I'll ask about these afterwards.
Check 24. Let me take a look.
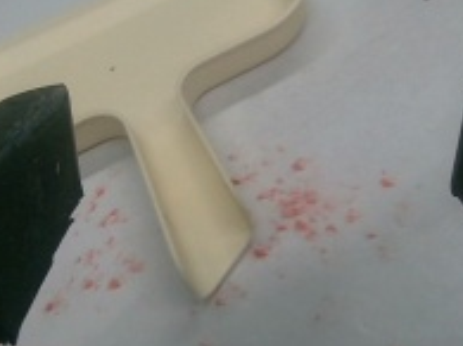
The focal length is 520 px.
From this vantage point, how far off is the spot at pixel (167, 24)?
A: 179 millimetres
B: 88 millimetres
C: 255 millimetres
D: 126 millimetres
C
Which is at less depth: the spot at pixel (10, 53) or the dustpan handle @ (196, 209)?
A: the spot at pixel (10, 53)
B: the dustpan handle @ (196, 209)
B
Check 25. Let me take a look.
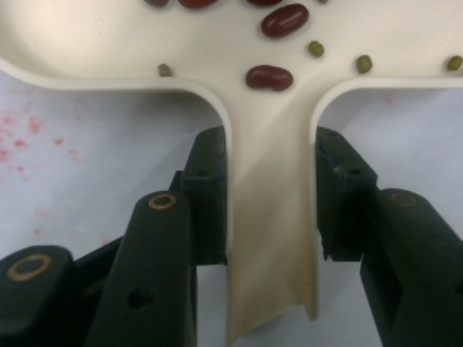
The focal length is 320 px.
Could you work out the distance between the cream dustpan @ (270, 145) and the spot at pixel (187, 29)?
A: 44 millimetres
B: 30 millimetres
A
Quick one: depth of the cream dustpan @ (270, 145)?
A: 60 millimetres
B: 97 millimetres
B
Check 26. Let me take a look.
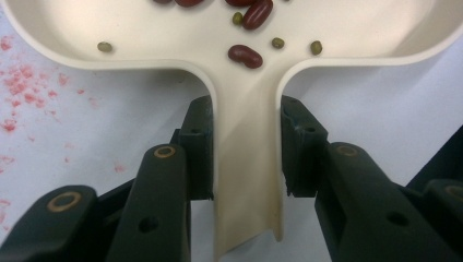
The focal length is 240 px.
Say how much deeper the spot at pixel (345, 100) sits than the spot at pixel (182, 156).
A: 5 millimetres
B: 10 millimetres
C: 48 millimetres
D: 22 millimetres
C
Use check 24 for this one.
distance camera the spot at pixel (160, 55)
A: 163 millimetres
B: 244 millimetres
B
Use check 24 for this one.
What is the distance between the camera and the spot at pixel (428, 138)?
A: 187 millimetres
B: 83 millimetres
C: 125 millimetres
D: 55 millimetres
A
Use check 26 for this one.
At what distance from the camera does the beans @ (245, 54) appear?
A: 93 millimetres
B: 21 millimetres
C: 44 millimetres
A
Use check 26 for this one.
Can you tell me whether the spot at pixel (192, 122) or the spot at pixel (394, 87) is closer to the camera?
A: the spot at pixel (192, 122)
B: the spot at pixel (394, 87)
A
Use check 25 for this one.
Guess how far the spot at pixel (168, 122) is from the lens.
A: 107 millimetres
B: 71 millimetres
A
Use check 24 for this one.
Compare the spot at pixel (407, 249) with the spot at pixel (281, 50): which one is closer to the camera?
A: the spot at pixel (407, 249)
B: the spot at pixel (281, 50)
A
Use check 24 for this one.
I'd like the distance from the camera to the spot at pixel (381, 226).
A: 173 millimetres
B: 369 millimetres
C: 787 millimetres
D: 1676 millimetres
A
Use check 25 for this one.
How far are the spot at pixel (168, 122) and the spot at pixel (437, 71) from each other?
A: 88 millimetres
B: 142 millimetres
A
